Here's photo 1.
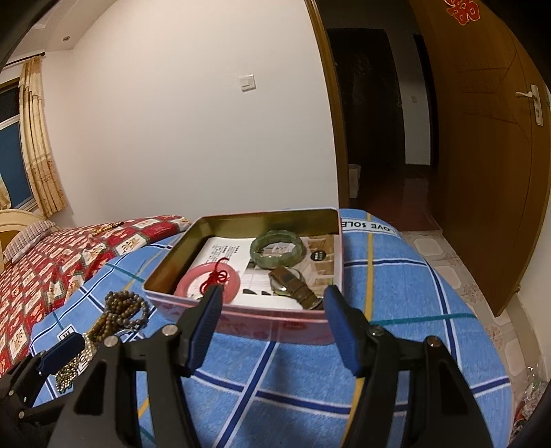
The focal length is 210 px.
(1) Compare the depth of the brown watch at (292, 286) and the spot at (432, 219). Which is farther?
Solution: The spot at (432, 219)
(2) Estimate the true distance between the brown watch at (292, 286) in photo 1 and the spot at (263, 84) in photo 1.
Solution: 46.3 in
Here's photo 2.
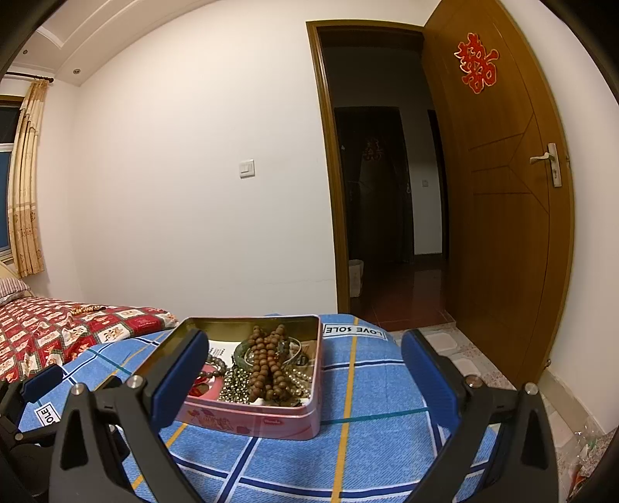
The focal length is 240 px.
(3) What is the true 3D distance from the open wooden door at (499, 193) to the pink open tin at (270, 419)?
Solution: 45.7 in
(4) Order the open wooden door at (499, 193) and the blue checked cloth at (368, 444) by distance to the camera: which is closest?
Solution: The blue checked cloth
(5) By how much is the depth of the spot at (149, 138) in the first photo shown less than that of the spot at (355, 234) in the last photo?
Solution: 58.8 in
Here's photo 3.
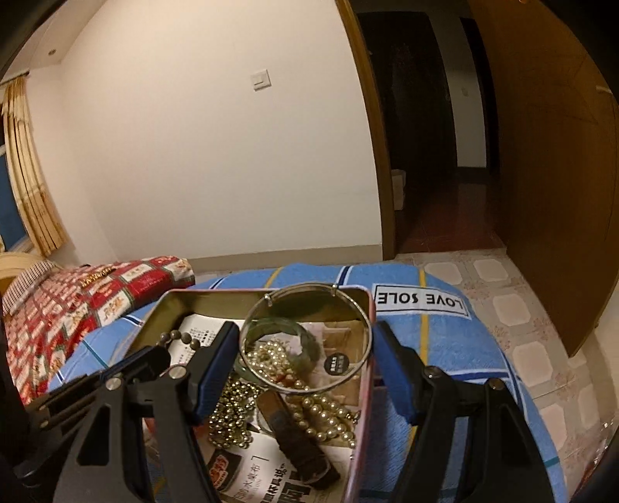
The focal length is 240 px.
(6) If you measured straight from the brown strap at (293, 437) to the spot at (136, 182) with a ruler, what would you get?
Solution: 69.4 in
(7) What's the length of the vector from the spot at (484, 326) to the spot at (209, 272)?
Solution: 65.4 in
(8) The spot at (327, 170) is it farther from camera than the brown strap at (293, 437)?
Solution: Yes
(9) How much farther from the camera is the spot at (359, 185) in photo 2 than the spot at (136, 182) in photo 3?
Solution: 52.8 in
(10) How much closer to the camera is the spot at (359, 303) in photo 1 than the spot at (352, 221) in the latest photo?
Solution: 39.7 in
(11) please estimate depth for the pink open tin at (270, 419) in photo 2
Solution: 6.2 in
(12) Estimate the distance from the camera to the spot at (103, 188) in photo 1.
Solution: 63.5 in
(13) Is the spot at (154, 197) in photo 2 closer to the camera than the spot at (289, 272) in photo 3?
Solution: No
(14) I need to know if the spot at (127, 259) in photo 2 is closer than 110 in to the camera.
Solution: Yes
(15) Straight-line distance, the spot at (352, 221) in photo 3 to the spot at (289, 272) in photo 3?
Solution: 39.1 in
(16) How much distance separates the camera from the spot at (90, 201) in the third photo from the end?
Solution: 63.7 in
